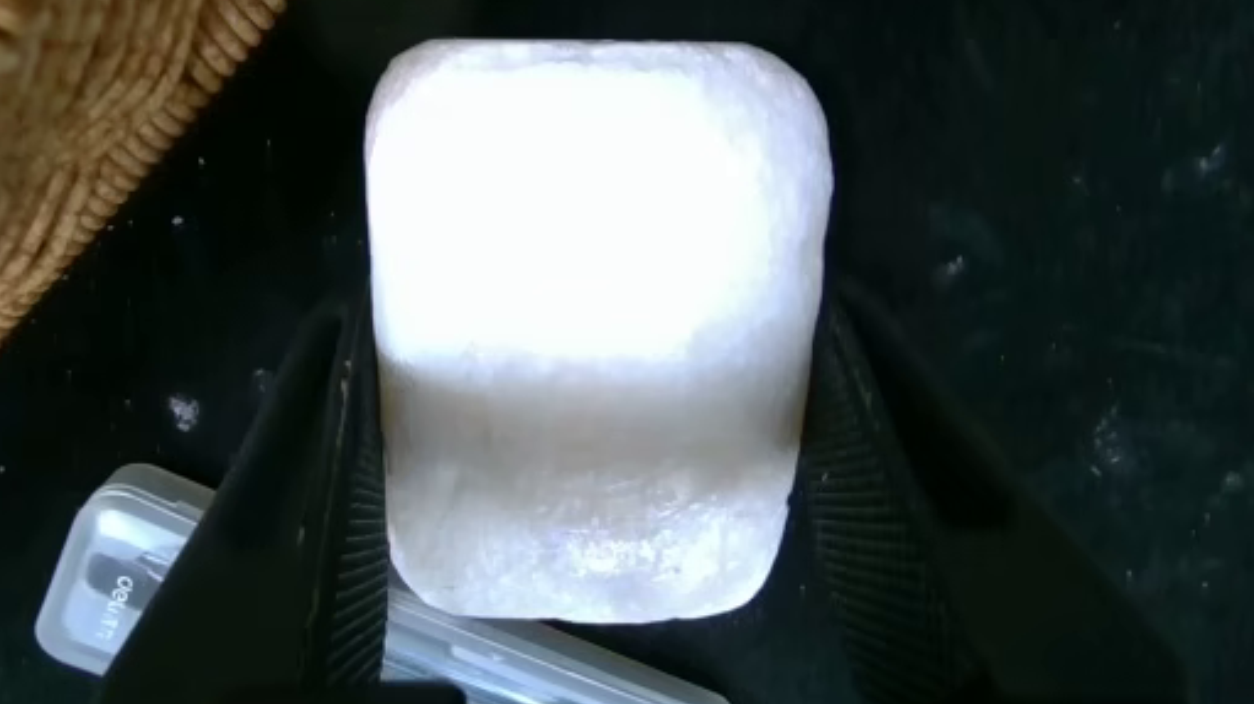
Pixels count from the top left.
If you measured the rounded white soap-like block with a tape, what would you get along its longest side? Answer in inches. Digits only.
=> 3.2
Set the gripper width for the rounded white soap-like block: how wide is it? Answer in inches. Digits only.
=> 2.3
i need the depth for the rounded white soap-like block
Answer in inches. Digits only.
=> 3.9
